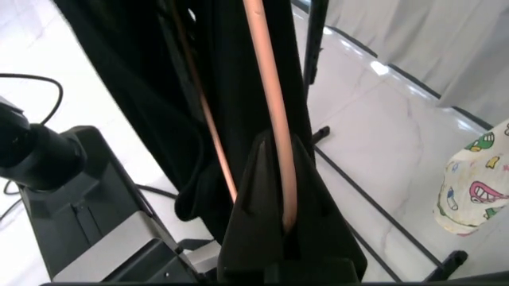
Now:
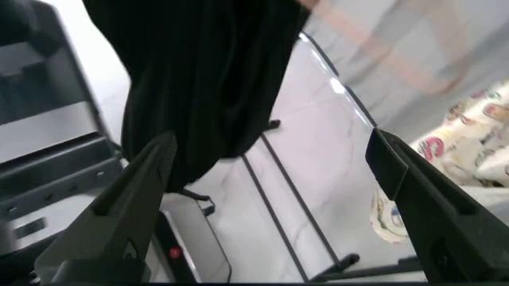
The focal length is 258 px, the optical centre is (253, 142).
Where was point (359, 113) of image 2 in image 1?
[413, 88]
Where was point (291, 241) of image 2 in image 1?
[378, 253]
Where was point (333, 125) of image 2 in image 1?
[388, 111]
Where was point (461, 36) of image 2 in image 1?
out of view
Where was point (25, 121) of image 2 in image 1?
[96, 245]
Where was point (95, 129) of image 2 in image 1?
[153, 235]
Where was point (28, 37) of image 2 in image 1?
[82, 166]
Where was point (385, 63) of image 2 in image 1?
[427, 26]
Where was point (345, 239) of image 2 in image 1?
[440, 235]
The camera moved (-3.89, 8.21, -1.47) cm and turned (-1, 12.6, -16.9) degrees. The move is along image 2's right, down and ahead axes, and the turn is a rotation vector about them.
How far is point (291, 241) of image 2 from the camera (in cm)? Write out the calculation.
Same point in image 1: (378, 253)
Lens distortion: small
With the camera's turn undone = (378, 253) rotated by (1, -12.6, 16.9) degrees = (281, 262)
Shift in y = 262 - 241 = 21 px
Pixels from centre = 262 - 142 = 120 px
Depth = (focal length * move down - pixels from centre * move ahead) / shift = (258 * 8.21 - 120 * (-1.47)) / 21 = (2118.18 - (-176.4)) / 21 = 2294.58 / 21 = 109.3 cm
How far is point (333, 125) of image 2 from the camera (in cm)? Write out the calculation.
Same point in image 1: (388, 111)
Lens distortion: small
With the camera's turn undone = (388, 111) rotated by (1, -12.6, 16.9) degrees = (326, 139)
Shift in y = 139 - 125 = 14 px
Pixels from centre = 139 - 142 = -3 px
Depth = (focal length * move down - pixels from centre * move ahead) / shift = (258 * 8.21 - (-3) * (-1.47)) / 14 = (2118.18 - 4.41) / 14 = 2113.77 / 14 = 151.0 cm
